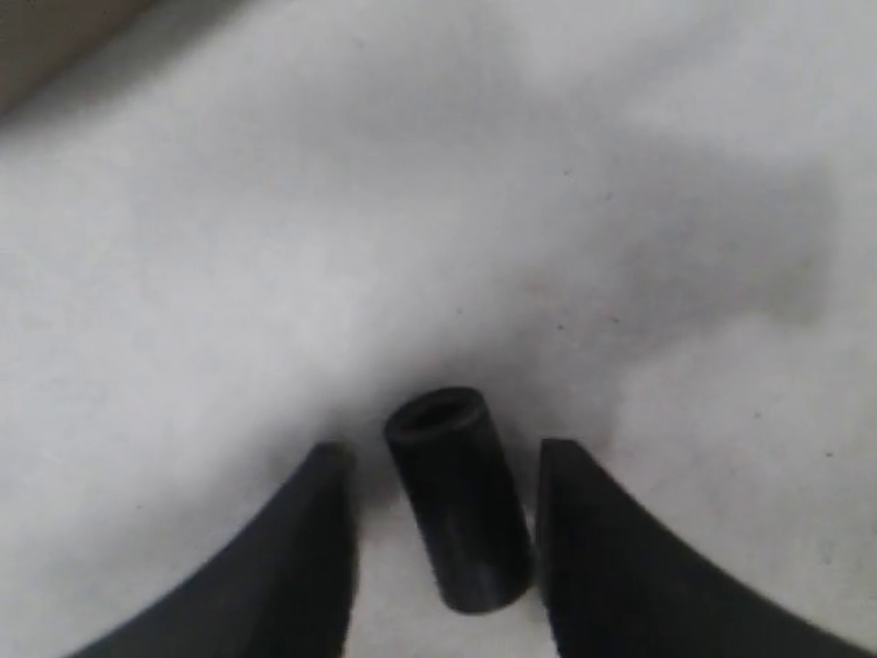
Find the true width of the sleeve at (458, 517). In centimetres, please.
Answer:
1.8 centimetres
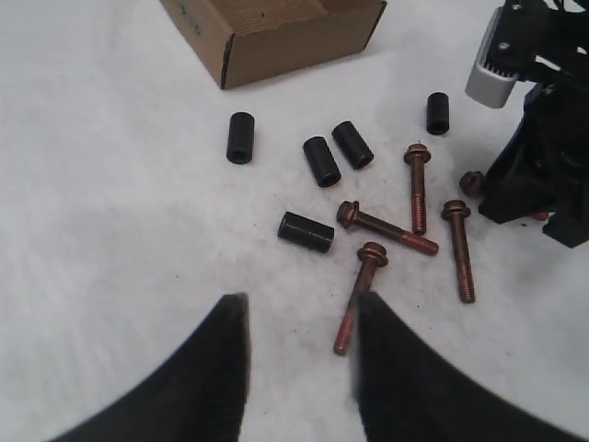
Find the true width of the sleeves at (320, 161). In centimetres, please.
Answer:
1.8 centimetres
